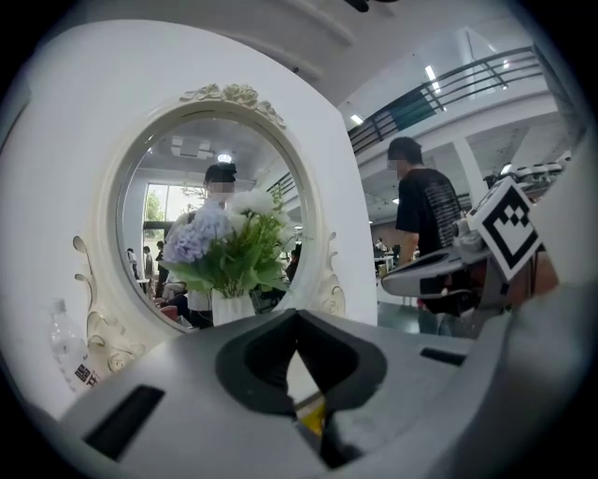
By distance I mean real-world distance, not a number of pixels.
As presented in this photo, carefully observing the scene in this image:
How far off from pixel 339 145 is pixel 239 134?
1.739 feet

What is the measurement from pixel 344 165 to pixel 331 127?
0.777ft

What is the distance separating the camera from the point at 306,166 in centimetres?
38.9

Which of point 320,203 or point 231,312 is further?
point 320,203

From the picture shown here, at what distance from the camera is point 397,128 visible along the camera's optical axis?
1.872 metres

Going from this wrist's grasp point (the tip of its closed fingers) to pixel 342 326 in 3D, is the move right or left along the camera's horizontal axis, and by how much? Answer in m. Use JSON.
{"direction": "right", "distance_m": 0.020}

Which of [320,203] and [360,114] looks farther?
[360,114]

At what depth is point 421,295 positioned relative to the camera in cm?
11.9

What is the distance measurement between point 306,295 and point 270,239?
19.5 centimetres

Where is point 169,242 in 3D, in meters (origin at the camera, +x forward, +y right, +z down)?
(0.115, -0.131, 0.003)

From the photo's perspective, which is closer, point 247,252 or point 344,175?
point 247,252

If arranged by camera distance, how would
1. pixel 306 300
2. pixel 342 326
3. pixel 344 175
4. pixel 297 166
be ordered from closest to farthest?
pixel 342 326 < pixel 306 300 < pixel 297 166 < pixel 344 175

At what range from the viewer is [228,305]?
0.580ft

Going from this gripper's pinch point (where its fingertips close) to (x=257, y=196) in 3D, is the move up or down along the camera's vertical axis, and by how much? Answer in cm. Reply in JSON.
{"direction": "up", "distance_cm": 10.4}

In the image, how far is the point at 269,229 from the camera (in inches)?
7.94

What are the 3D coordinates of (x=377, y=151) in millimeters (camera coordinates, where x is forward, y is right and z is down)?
(2094, 1448, -1600)

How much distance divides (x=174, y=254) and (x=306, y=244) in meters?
0.314

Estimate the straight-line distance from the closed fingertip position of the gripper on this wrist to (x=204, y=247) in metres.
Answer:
0.120

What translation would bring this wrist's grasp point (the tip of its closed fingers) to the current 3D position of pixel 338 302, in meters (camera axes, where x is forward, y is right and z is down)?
(0.305, 0.122, 0.146)

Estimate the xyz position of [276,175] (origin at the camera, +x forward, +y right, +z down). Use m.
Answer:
(0.392, -0.063, -0.190)

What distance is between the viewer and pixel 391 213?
5020 millimetres

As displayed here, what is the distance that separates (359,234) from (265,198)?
0.559 meters

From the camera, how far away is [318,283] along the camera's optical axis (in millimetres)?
360

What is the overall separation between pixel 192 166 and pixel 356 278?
0.679 metres

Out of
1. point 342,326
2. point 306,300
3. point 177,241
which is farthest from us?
point 306,300

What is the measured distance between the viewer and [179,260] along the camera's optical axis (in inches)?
4.76

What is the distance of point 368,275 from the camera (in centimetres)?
63.0
